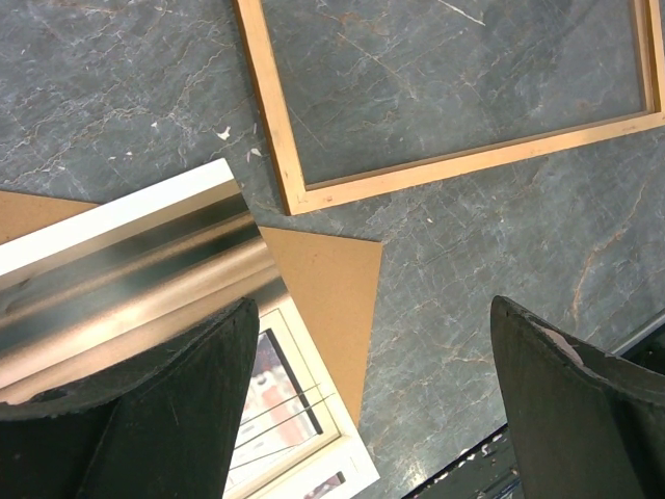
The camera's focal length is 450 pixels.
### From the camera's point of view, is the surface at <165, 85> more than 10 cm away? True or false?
True

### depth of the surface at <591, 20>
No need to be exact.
44 cm

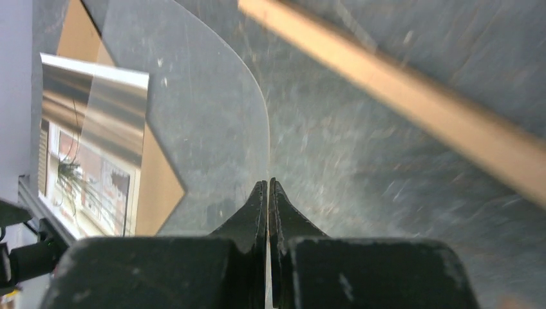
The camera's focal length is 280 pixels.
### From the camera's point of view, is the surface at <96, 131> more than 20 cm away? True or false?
True

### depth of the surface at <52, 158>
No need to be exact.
53 cm

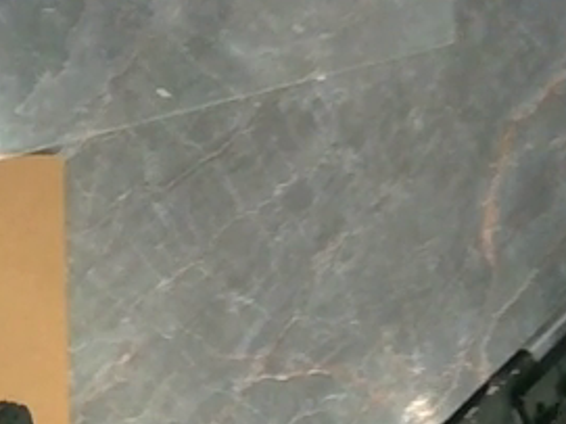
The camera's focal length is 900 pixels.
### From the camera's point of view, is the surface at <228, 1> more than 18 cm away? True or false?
True

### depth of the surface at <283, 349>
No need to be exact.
41 cm

